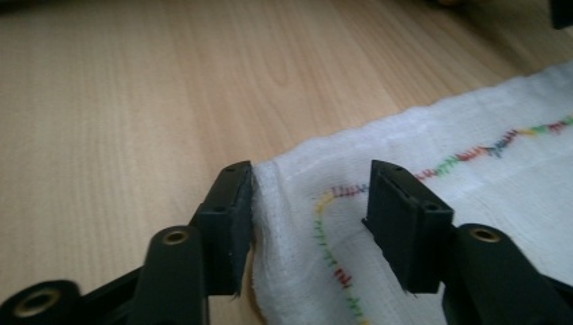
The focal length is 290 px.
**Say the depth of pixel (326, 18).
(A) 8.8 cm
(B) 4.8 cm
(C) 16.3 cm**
C

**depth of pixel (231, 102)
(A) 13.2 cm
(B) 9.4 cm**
A

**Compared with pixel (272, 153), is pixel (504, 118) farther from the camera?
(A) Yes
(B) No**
A

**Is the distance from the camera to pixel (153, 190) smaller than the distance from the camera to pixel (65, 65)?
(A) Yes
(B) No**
A

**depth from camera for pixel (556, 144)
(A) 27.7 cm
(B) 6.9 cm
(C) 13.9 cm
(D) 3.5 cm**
C

